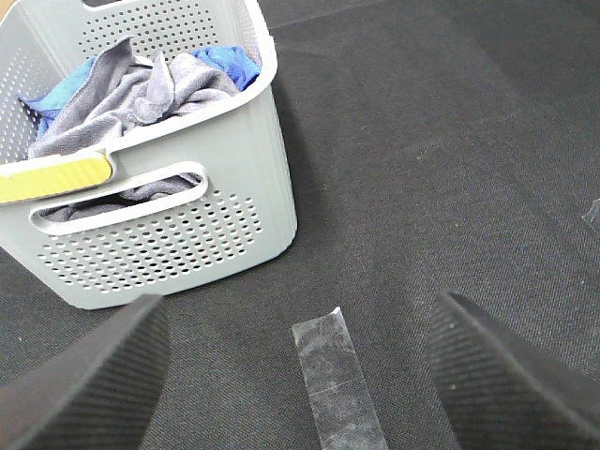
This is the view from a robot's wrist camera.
**Move the jaws to point at the slate-grey towel located at (123, 94): how far each way? Tell me briefly.**
Just 16.7 centimeters to the left and 1.1 centimeters up.

**Within 3 centimeters, is the end effector aimed at the bright blue cloth located at (230, 64)? Answer yes or no.**
No.

**How far in front of the tool tip does the slate-grey towel located at (123, 94) sit along the gripper's axis, ignoring sideways offset? Answer in a sentence.**
That'd be 36.8 centimeters.

**Which side of the fingers is the grey perforated basket located at (188, 235) on, and how far over? Tell me briefly.**
Something like 8.2 centimeters to the left.

